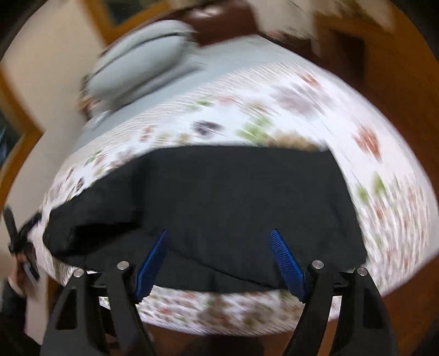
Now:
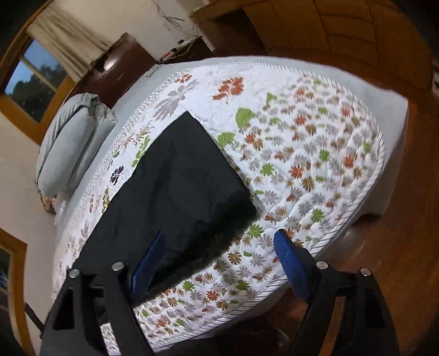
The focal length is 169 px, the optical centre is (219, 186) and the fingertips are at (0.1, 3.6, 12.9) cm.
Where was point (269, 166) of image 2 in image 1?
[383, 243]
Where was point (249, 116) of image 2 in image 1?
[382, 190]
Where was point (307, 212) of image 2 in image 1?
[377, 275]
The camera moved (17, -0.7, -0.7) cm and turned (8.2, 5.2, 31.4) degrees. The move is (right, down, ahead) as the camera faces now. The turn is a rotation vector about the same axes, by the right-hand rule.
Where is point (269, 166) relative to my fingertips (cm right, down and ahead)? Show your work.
Same point in image 1: (383, 243)
Lens distortion: too large to triangulate
Depth by eye ~ 16.2 cm
Right of the camera ~ 5.0 cm
Down from the camera ~ -2.0 cm
From the fingertips = (right, down, depth) - fingertips = (5.0, -2.0, 16.2) - (0.1, 3.6, 12.9) = (4.9, -5.6, 3.3) cm
Between the fingers? no
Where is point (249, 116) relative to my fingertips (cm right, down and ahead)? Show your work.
Same point in image 1: (382, 190)
Lens distortion: too large to triangulate
Depth by eye ~ 20.5 cm
Right of the camera ~ 4.0 cm
Down from the camera ~ -9.2 cm
From the fingertips = (right, down, depth) - fingertips = (4.0, -9.2, 20.5) - (0.1, 3.6, 12.9) = (3.9, -12.8, 7.6) cm
Between the fingers? no
